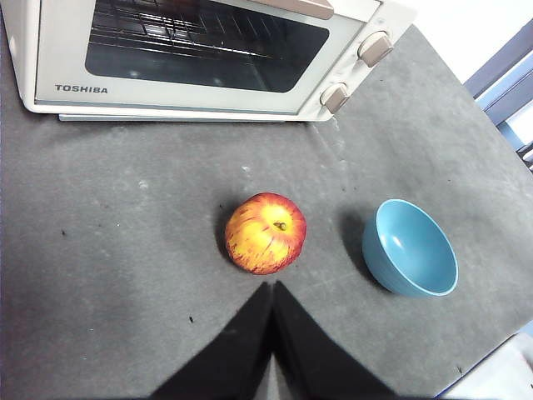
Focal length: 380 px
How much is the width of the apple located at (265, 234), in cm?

7.9 centimetres.

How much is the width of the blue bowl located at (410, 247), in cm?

11.3 centimetres.

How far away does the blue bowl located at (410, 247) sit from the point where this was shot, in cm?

48.9 centimetres.

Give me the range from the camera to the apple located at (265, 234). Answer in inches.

13.0 inches.

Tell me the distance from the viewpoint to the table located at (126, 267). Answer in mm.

316 millimetres.

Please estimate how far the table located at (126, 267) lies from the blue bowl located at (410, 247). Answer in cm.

34.6 centimetres.

